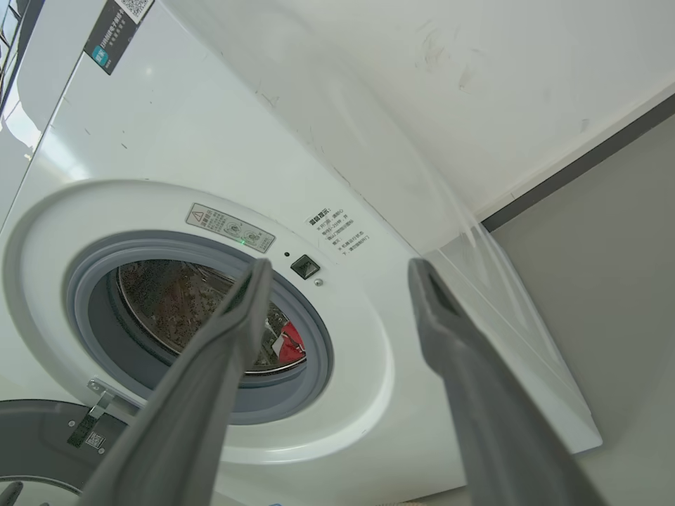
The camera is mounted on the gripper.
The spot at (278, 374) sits 58 centimetres from the camera.
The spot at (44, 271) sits 39 centimetres from the camera.
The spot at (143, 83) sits 25 centimetres from the camera.
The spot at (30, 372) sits 49 centimetres from the camera.
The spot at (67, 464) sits 46 centimetres from the camera.
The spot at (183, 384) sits 7 centimetres from the camera.
